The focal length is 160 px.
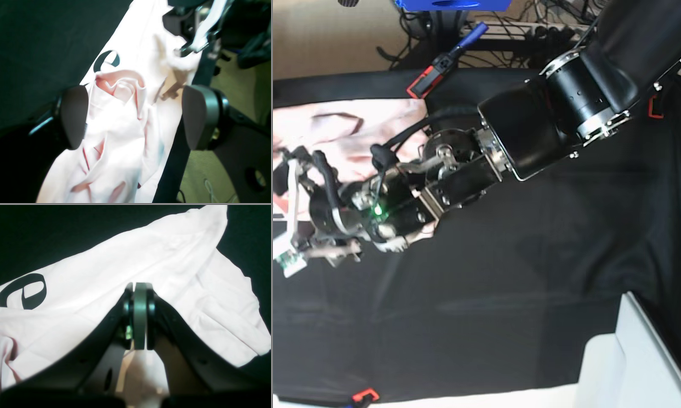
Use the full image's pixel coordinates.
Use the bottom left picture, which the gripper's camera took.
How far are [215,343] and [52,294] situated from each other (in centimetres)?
18.7

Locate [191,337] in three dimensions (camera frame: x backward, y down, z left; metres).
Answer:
(-0.069, 0.014, -0.026)

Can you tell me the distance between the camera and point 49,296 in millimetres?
176

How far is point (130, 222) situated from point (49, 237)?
0.098m

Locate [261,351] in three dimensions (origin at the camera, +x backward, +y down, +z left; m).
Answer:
(-0.166, 0.050, -0.141)

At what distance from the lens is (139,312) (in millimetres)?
89

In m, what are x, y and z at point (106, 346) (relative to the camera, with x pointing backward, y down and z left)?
(-0.065, 0.017, 0.012)

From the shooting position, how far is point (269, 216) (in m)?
0.186

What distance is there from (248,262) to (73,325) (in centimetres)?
21.8

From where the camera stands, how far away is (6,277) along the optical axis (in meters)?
0.184

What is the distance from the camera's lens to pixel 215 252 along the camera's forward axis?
180 millimetres

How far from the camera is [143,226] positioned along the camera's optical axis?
0.613ft

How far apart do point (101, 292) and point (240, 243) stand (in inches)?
7.02

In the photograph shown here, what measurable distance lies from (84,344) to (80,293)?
0.122m

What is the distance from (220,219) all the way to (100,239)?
0.143 m

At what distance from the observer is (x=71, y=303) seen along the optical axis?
0.176 m

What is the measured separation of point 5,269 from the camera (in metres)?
0.185

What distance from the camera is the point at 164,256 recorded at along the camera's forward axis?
6.98 inches
